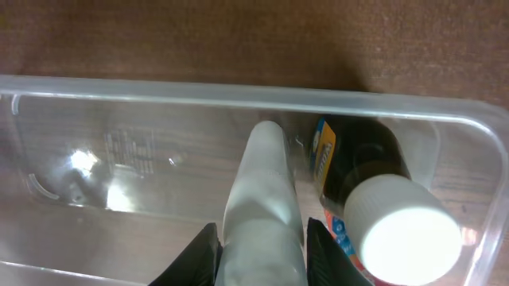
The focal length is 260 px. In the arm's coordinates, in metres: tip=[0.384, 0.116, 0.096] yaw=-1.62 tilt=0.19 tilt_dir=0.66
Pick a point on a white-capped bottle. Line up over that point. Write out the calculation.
White-capped bottle: pixel (394, 222)
Where the gripper would land: (270, 149)
Gap right in the picture ≈ 0.042 m
Gap up in the picture ≈ 0.017 m (measured parallel to the ground, though from here the point appears below the landing spot)
Picture right, in the arm's axes = (cos(yaw), sin(yaw)) = (cos(-1.62), sin(-1.62)) = (-0.049, -0.999)
Picture up, in the arm's axes = (-sin(yaw), cos(yaw)) = (0.999, -0.049)
Move = gap right · picture right + gap up · picture up = 0.042 · (-0.049, -0.999) + 0.017 · (0.999, -0.049) = (0.015, -0.043) m
Target = tip + move = (0.384, 0.116) + (0.015, -0.043) = (0.399, 0.073) m
Distance to move = √(0.015² + (-0.043)²) = 0.046 m
Already lined up (within 0.02 m)? 0.046 ≥ 0.02, so no
